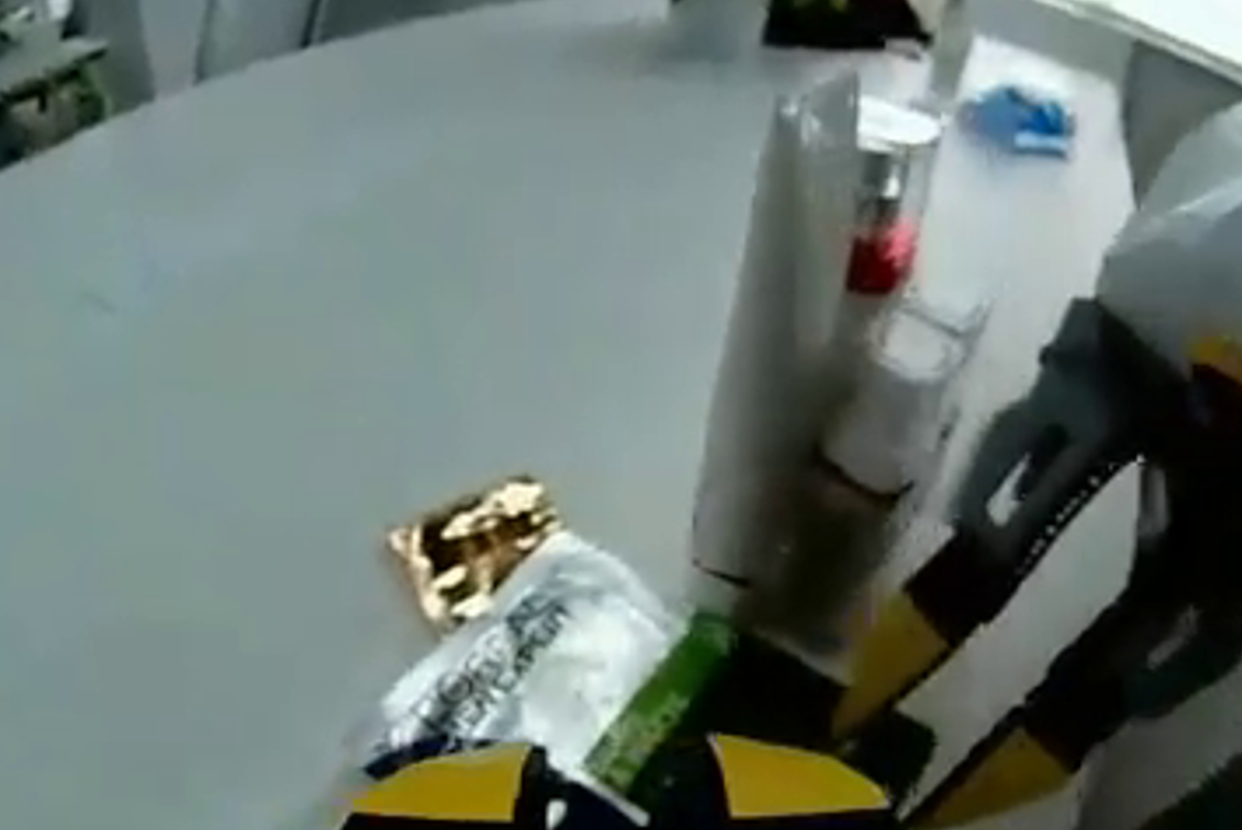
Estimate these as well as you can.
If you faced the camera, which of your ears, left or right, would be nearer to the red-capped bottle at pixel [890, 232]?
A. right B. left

B

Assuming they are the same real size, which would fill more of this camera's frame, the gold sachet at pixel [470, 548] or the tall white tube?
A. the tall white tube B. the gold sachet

A

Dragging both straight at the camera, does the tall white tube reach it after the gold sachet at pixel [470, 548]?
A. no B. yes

A

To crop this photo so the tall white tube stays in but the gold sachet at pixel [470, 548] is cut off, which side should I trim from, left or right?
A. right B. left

B

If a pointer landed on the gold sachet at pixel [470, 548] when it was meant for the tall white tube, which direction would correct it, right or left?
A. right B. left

A

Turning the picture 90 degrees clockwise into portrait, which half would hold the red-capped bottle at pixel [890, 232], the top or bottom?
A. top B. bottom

B

